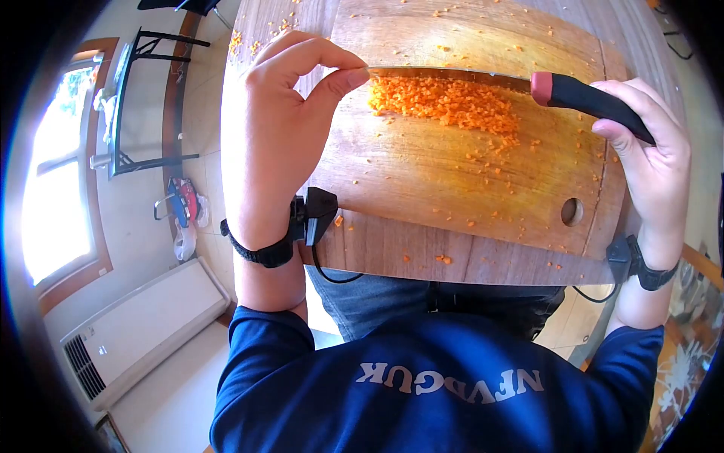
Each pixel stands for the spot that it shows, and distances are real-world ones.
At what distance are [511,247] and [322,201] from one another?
198 mm

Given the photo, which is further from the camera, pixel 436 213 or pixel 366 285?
pixel 366 285

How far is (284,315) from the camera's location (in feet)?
0.916

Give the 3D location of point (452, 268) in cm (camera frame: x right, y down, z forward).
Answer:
(7.3, 4.7, 24.4)

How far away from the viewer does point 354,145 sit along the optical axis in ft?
0.699

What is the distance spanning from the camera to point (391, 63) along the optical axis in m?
0.182

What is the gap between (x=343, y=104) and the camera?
20.3cm

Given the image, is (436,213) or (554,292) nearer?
(436,213)

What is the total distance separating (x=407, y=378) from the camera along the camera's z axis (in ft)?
0.729

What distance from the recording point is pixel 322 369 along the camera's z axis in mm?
218

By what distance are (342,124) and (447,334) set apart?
30.5 centimetres

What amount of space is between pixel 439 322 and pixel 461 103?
0.309 m

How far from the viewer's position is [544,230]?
188mm

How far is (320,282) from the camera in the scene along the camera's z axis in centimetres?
45.7

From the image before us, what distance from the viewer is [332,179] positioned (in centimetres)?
22.9

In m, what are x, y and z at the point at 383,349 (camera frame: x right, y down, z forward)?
(-0.003, 0.162, 0.272)

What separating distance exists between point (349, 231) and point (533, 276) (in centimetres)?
22.0

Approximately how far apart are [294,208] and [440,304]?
0.976ft

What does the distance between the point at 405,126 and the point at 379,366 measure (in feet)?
0.844

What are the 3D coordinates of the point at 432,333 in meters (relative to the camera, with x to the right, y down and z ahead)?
(0.070, 0.159, 0.310)
